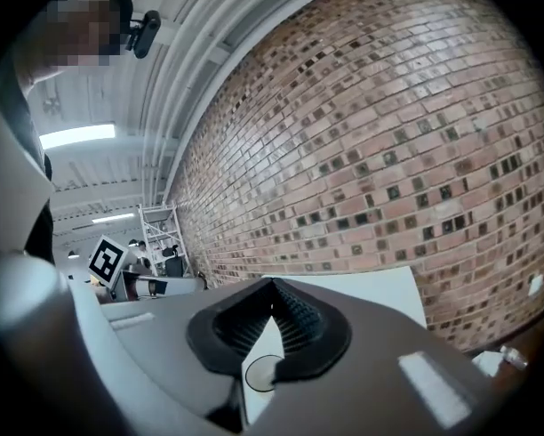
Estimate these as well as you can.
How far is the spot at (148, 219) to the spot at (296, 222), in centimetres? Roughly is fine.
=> Close to 278 centimetres.
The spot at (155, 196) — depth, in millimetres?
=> Roughly 2647 millimetres from the viewpoint.
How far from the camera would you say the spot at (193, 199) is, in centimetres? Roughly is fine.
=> I'd estimate 148 centimetres.
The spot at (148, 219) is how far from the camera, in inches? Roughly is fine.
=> I'd say 79 inches.
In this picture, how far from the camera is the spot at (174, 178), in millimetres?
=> It's about 1993 millimetres away.
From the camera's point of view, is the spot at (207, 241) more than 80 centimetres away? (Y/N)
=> Y.
